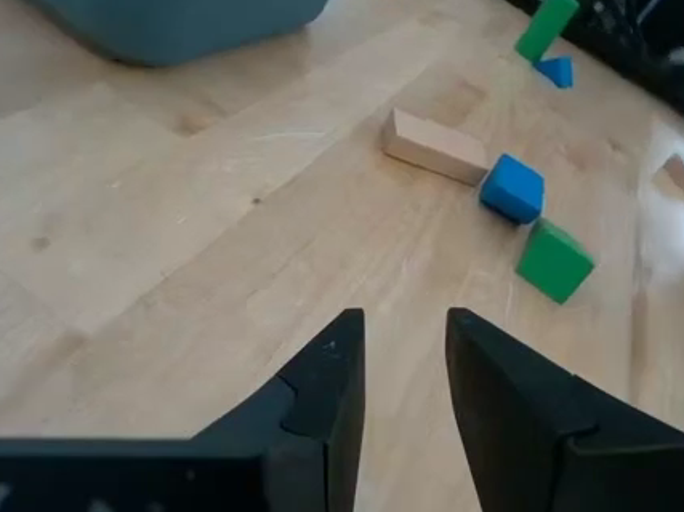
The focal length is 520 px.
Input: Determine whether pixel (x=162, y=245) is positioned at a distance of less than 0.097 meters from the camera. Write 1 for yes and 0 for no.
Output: 0
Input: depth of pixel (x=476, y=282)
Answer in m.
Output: around 0.247 meters
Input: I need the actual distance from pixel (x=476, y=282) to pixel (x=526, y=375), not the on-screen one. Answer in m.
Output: around 0.178 meters
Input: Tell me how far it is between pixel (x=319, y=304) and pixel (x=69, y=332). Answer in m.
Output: around 0.085 meters
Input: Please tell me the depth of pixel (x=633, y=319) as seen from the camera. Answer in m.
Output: around 0.281 meters
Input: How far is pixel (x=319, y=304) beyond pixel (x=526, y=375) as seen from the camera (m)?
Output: around 0.127 meters
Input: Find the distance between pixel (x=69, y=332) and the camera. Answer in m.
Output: around 0.156 meters
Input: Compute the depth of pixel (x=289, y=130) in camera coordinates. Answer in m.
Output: around 0.269 meters
